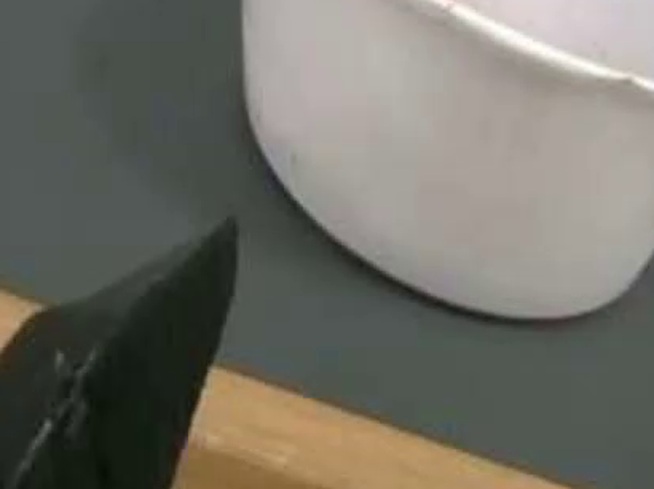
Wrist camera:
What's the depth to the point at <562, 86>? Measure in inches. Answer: That's 8.9 inches.
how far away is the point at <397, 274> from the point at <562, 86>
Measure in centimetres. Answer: About 8.6 centimetres, straight-line.
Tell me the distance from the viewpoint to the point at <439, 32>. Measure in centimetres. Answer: Depth: 22.8 centimetres.
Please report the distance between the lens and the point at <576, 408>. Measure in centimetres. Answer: Depth: 26.5 centimetres.
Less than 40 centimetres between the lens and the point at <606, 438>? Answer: Yep
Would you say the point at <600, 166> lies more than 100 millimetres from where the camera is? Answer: Yep
